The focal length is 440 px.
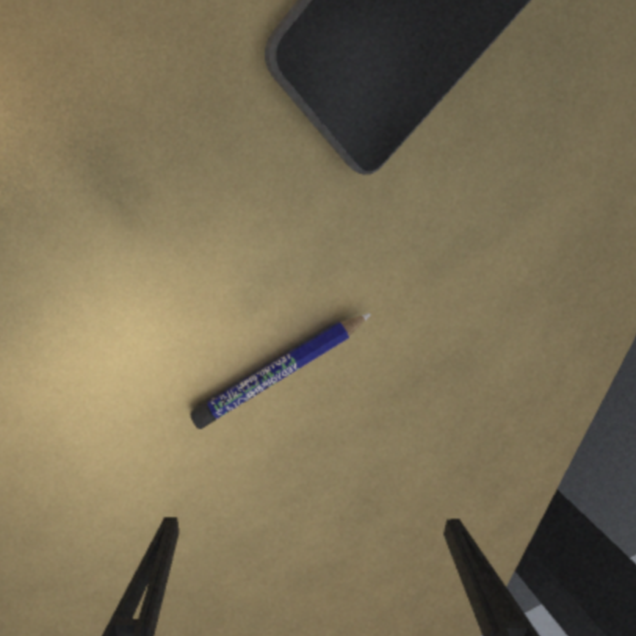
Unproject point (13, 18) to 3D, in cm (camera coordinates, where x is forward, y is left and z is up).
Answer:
(12.1, 9.1, 9.0)

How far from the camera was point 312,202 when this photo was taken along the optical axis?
197mm

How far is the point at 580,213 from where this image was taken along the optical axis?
0.28 m

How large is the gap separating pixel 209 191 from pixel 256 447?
0.522 ft

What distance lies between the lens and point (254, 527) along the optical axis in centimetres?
30.7

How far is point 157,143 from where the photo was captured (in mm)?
156

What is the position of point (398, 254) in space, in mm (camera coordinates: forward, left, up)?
(235, -42, 34)

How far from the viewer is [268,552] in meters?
0.33

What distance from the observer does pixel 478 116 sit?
212 mm

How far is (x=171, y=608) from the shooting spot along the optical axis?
1.039 feet

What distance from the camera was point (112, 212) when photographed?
0.527 ft

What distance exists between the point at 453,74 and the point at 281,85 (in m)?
0.07

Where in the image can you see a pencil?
[274, 372]
